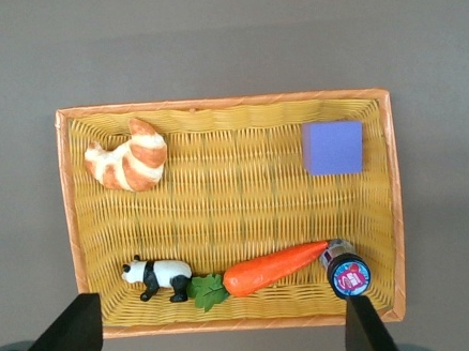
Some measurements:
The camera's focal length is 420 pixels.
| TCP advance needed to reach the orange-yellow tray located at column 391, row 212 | 331 mm. |
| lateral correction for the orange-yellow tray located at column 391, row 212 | Right. |
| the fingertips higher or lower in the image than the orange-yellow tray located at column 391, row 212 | Lower. |
